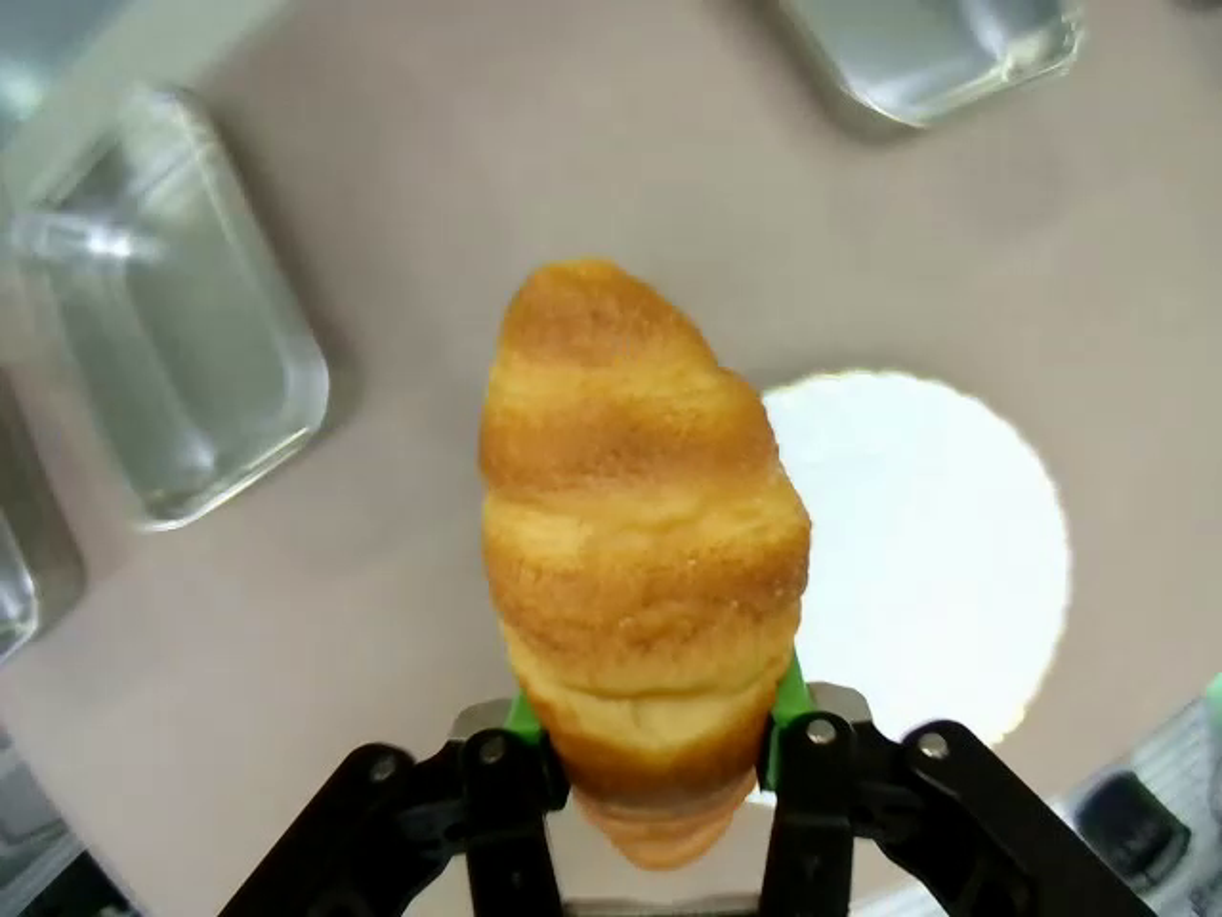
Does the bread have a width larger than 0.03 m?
yes
